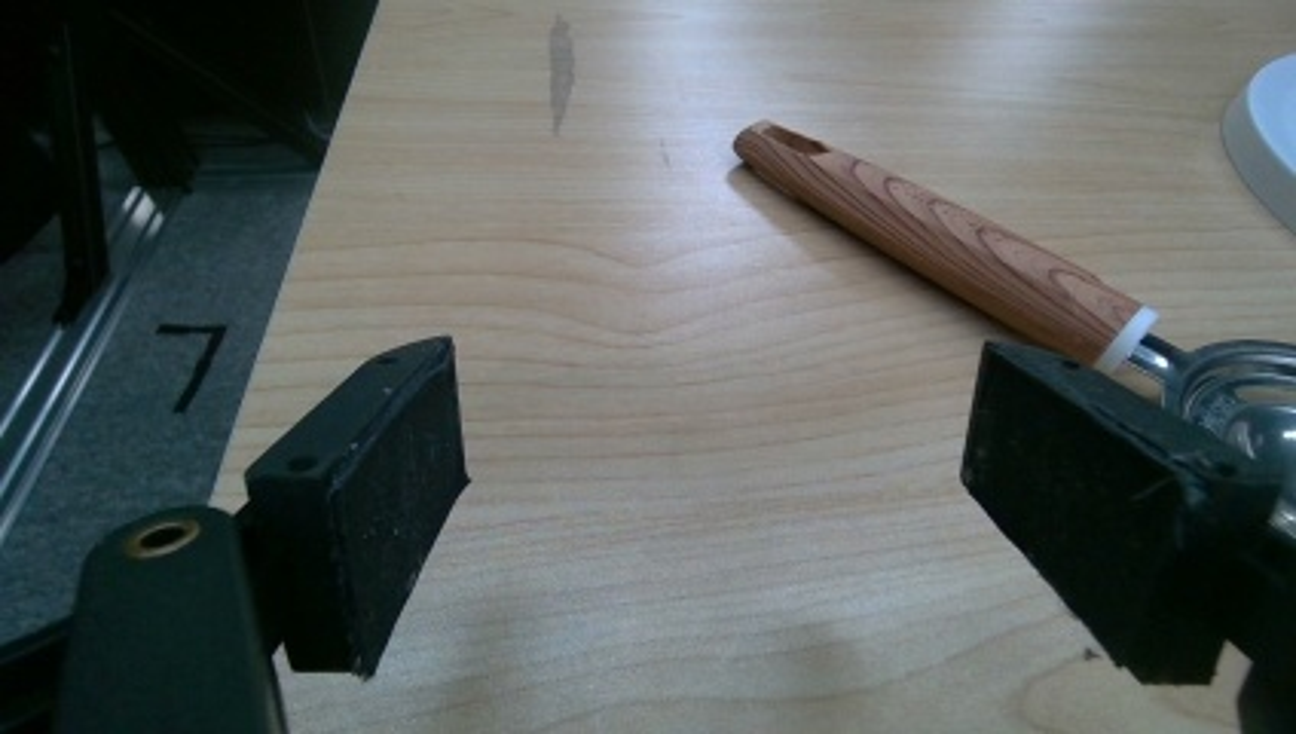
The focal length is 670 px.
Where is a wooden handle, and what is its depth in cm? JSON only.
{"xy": [1040, 295], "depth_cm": 15.9}
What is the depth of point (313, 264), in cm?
17.4
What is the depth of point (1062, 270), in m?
0.159
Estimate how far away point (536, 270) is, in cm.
17.8
